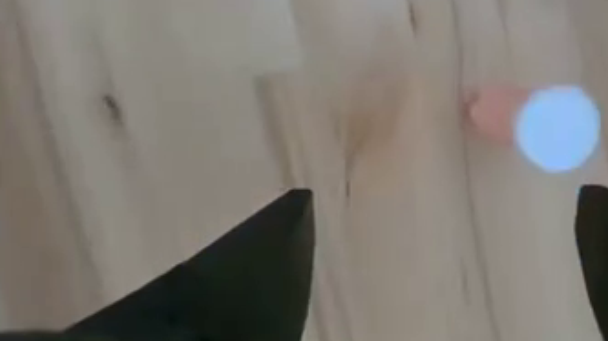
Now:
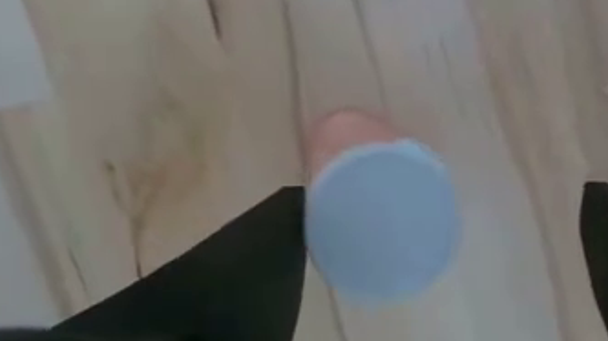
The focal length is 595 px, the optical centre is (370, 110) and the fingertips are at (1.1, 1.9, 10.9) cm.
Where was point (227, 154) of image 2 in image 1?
[411, 113]
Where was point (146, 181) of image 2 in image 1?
[358, 130]
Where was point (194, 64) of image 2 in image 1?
[397, 53]
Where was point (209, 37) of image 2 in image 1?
[408, 36]
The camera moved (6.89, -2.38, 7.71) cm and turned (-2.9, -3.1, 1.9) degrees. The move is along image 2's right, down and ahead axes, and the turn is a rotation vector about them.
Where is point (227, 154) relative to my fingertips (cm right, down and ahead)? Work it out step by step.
Same point in image 1: (411, 113)
Lens distortion: small
With the camera's turn undone = (411, 113) rotated by (2.9, 3.1, -1.9) degrees = (443, 81)
Shift in x = 443 − 227 = 216 px
Pixels from centre = 443 − 370 = 73 px
Depth = (focal length × move right − pixels from centre × move ahead) / shift = (595 × 6.89 − 73 × 7.71) / 216 = (4099.55 − 562.83) / 216 = 3536.72 / 216 = 16.4 cm
Right of the camera = (x − centre x) × depth / focal length = (227 − 370) × 16.4 / 595 = -3.9 cm
Down from the camera = (y − centre y) × depth / focal length = (154 − 110) × 16.4 / 595 = 1.2 cm
Offset = (right, down, depth) − fingertips = (-3.9, 1.2, 16.4) − (1.1, 1.9, 10.9) = (-5.0, -0.7, 5.5) cm
Between the fingers? no
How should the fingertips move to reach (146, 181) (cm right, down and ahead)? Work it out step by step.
Same point in image 1: (358, 130)
Lens distortion: small
With the camera's turn undone = (358, 130) rotated by (2.9, 3.1, -1.9) degrees = (390, 100)
Shift in x = 390 − 146 = 244 px
Pixels from centre = 390 − 370 = 20 px
Depth = (focal length × move right − pixels from centre × move ahead) / shift = (595 × 6.89 − 20 × 7.71) / 244 = (4099.55 − 154.2) / 244 = 3945.35 / 244 = 16.2 cm
Right of the camera = (x − centre x) × depth / focal length = (146 − 370) × 16.2 / 595 = -6.1 cm
Down from the camera = (y − centre y) × depth / focal length = (181 − 110) × 16.2 / 595 = 1.9 cm
Offset = (right, down, depth) − fingertips = (-6.1, 1.9, 16.2) − (1.1, 1.9, 10.9) = (-7.2, 0.0, 5.3) cm
Between the fingers? no
